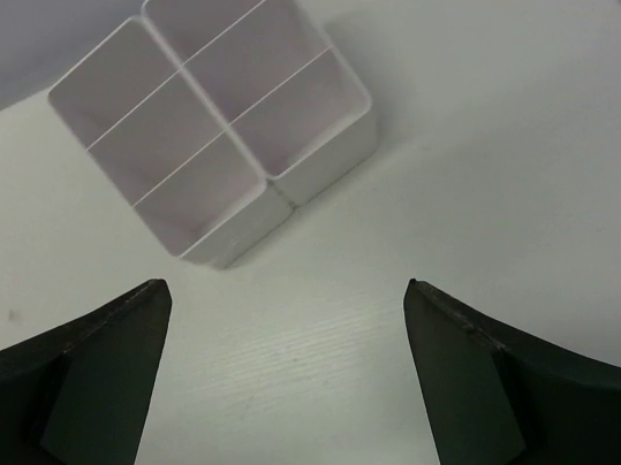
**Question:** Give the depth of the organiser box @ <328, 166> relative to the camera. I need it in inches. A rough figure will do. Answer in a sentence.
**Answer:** The z-distance from the camera to the organiser box @ <328, 166> is 14 in.

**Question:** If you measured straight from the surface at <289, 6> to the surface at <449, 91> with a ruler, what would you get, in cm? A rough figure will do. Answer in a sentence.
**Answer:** From the surface at <289, 6> to the surface at <449, 91> it is 15 cm.

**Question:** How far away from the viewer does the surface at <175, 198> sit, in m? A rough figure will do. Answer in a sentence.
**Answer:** The range from the camera to the surface at <175, 198> is 0.36 m.

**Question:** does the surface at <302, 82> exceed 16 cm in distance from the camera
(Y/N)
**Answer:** Y.

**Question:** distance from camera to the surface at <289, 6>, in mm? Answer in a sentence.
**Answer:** In this image, the depth of the surface at <289, 6> is roughly 333 mm.

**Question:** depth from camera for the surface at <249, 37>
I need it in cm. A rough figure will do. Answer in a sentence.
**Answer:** Measured from the camera, the surface at <249, 37> is 34 cm away.

